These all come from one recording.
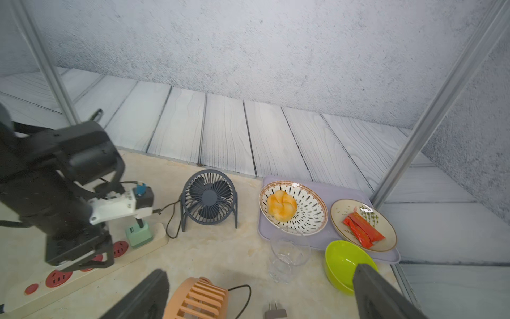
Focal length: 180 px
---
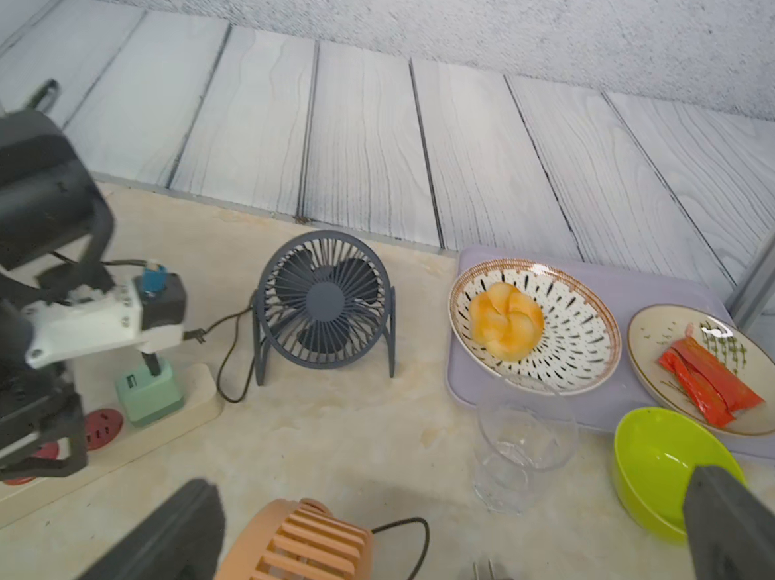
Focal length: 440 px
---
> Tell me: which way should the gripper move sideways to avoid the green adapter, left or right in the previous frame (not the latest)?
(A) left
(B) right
B
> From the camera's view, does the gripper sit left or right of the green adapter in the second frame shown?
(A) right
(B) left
A
